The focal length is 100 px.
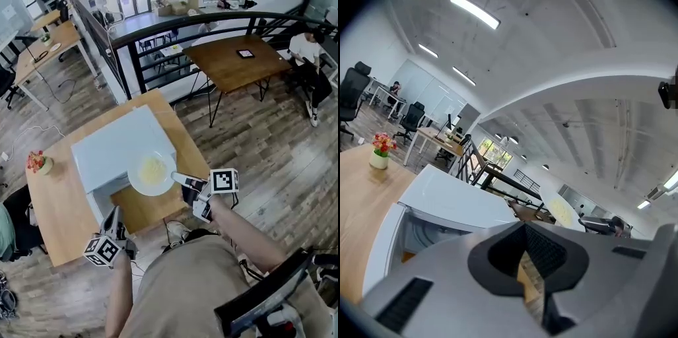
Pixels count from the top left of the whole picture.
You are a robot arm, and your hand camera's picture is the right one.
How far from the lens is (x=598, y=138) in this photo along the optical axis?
2.342 m

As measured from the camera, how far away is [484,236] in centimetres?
7.6

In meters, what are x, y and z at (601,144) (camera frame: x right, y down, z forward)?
(2.988, -0.844, 2.432)

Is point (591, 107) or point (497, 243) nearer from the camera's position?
point (497, 243)

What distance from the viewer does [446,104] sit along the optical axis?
11.855ft

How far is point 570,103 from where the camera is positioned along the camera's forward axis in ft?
7.030

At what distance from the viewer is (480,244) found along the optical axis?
0.063 m

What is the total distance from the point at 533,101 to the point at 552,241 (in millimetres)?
1638

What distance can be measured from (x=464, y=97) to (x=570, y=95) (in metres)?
4.721

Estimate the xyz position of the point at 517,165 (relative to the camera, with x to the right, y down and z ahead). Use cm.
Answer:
(51.2, -22.7, 621.7)

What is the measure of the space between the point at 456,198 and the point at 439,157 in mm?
2866

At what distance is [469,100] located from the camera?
3.966 m

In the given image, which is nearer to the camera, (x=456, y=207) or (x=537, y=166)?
(x=456, y=207)

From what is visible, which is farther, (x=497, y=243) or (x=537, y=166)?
(x=537, y=166)

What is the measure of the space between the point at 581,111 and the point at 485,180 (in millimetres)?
2956

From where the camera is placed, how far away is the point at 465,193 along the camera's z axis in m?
0.392

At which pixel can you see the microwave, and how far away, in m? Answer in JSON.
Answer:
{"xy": [451, 197], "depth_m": 0.313}

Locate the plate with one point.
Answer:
(563, 210)

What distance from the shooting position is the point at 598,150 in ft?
8.935
